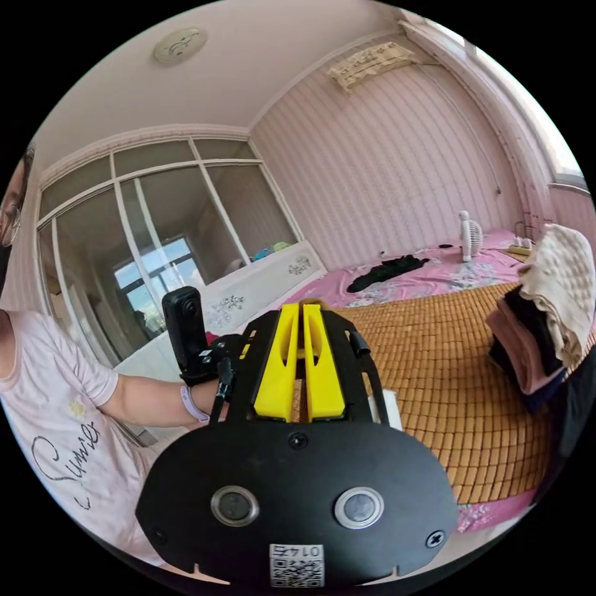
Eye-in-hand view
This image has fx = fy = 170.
1. Compute the norm of the vector from the surface at x=238, y=290 to the surface at x=254, y=182. Roughly is fine. Say it as you would aloud.
One hundred fifty-five centimetres
2. Which is the far one, the surface at x=355, y=202 or the surface at x=254, y=182?
The surface at x=254, y=182
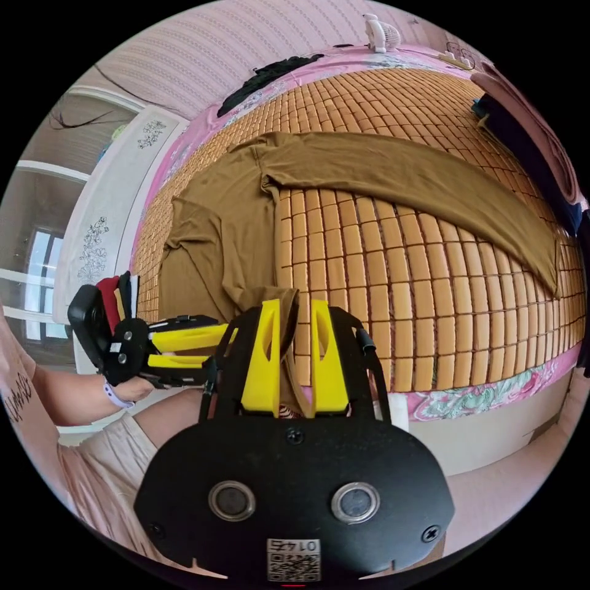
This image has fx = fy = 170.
3. Compute the norm of the vector from the surface at x=212, y=157 to the surface at x=432, y=205. Roughly is fine. Say it as you would aloud.
Fifty-nine centimetres
4. Which is the far one, the surface at x=187, y=281 or the surface at x=212, y=157?
The surface at x=212, y=157
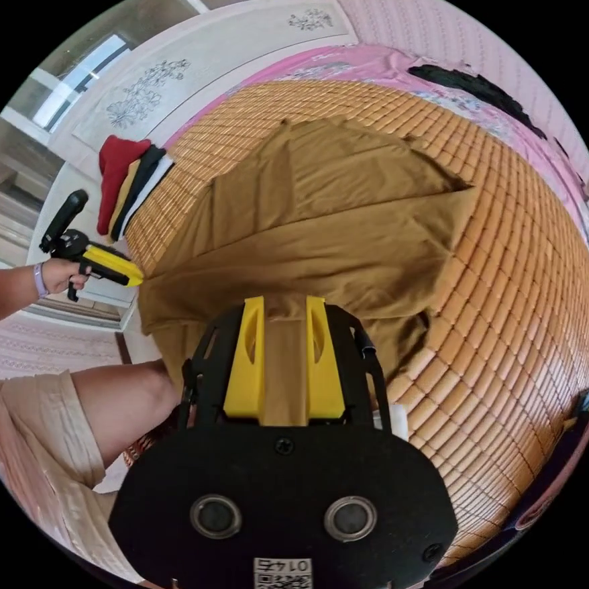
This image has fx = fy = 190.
5. Compute the norm of the vector from the surface at x=219, y=194 to the surface at x=340, y=184. Roughly is fine. Say it as you would aloud.
Twenty centimetres
6. Which is the far one, the surface at x=374, y=286 or the surface at x=145, y=302?
The surface at x=145, y=302
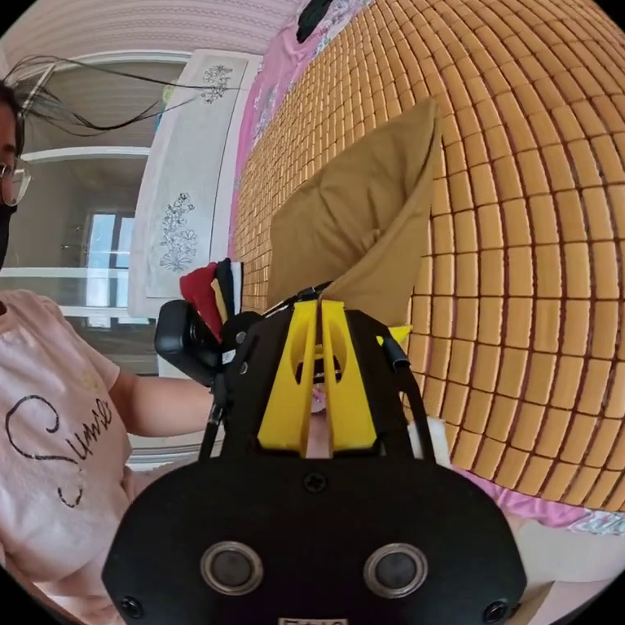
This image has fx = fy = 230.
7. Compute the norm of the vector from the surface at x=263, y=155 to the surface at x=292, y=187. Roughly is fine. Say it as you would aloud.
Thirty-eight centimetres
8. Which is the far one, the surface at x=463, y=425 or the surface at x=263, y=155?
The surface at x=263, y=155
